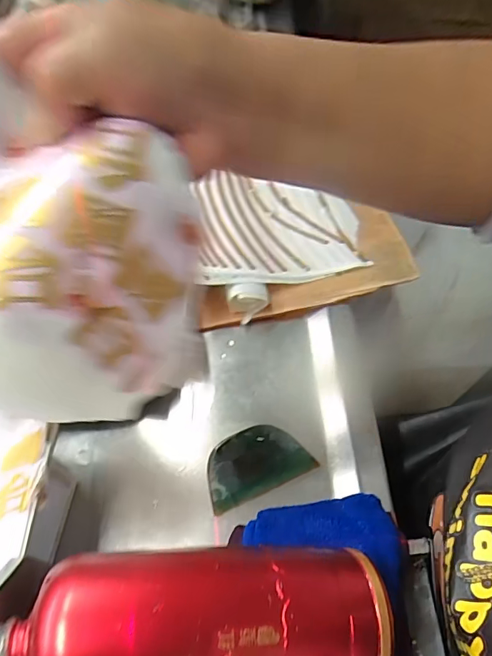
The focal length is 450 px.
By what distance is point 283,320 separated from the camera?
0.455 m

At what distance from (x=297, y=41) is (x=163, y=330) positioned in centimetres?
15.3

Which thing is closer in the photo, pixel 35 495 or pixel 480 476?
pixel 480 476

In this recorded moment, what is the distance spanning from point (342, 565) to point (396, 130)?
0.794 ft

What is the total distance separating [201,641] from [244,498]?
0.171 metres

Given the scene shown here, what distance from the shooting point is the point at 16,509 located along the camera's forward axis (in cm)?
26.7

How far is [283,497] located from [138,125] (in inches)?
9.77

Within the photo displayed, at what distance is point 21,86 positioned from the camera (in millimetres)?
251

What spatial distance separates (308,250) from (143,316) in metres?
0.281

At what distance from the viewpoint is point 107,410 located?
0.793ft

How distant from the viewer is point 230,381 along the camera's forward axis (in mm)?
410

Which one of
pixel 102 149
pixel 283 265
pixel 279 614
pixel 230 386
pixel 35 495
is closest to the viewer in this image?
pixel 279 614

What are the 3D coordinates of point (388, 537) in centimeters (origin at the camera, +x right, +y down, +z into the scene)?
(8.9, 13.1, 25.4)

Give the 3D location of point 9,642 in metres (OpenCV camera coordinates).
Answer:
(-0.108, 0.141, 0.173)

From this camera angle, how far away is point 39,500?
268mm

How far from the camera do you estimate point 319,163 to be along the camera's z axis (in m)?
0.295

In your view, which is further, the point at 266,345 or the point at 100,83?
the point at 266,345

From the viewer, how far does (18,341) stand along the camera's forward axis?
215 mm

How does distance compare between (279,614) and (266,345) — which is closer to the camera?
(279,614)

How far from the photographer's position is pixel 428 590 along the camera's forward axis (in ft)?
0.869

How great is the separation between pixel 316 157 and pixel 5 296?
0.182 m

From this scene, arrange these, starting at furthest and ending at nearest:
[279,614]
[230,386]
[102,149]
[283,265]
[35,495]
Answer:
1. [283,265]
2. [230,386]
3. [35,495]
4. [102,149]
5. [279,614]

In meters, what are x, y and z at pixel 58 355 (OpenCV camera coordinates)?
(-0.090, 0.018, 0.225)
